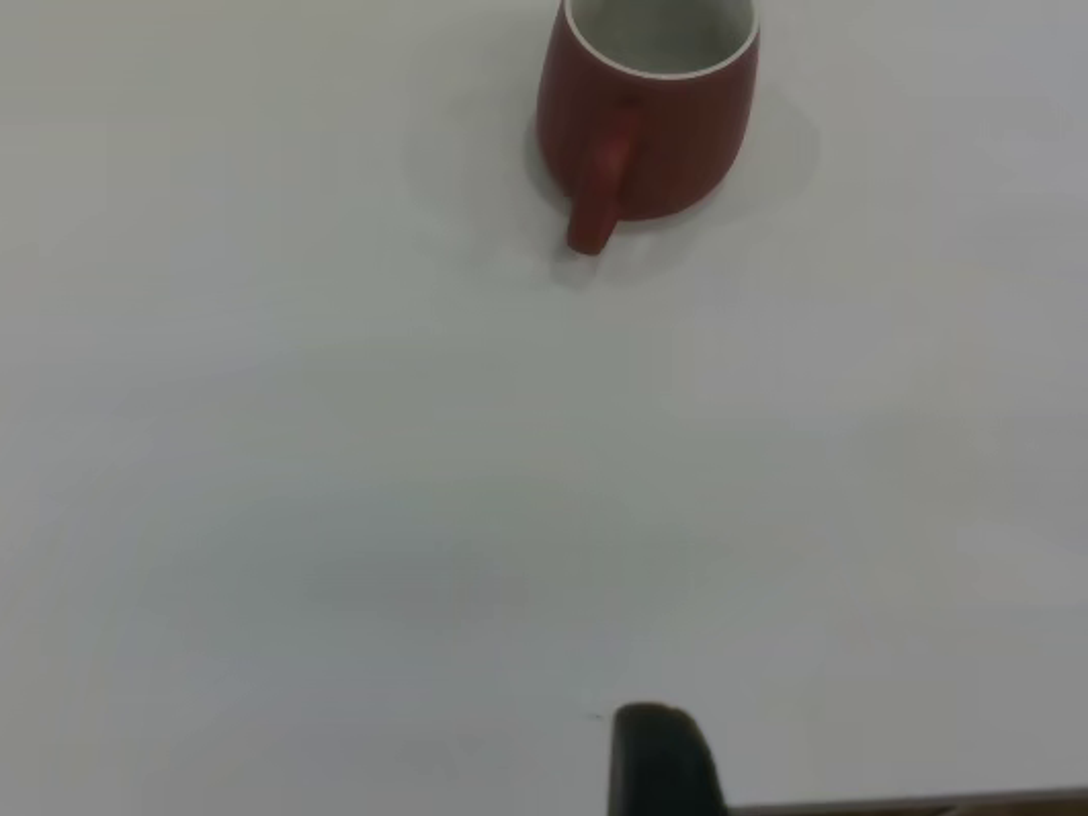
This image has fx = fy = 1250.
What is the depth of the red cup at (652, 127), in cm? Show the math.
True size ≈ 9.0 cm
Opposite edges: (537, 127), (744, 127)
Apparent size = 744 − 537 = 207 px
Depth = focal length × true size ÷ apparent size = 1250 × 9.0 ÷ 207 = 54.3 cm
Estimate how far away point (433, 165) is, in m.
0.583
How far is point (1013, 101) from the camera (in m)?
0.600
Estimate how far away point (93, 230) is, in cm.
56.7
